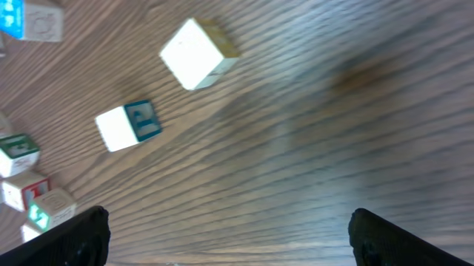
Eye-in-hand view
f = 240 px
Considering only the whitish cube located at (129, 124) and the green-bordered cube located at (18, 148), is the green-bordered cube located at (18, 148) in the background or the foreground?
the background
Suppose the whitish cube located at (129, 124) stays put and the green-bordered cube located at (18, 148) gets nudged toward it. Seen from the camera, does the green-bordered cube located at (18, 148) slide right or left?
right
To measure how far the whitish cube located at (129, 124) is from the gripper, holding the tape's zero end at the whitish cube located at (129, 124), which way would the tape run as seen from the camera, right or left?
right
